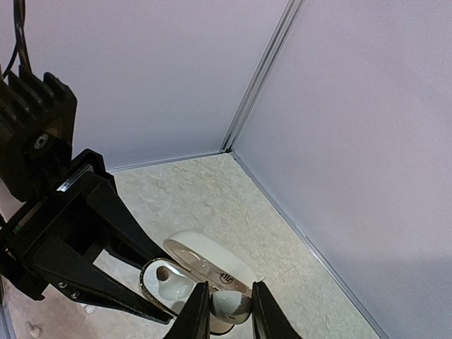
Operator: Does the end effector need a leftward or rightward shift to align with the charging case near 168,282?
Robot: left
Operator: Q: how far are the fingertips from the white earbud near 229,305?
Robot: 1.0 centimetres
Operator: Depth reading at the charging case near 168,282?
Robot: 10.2 centimetres
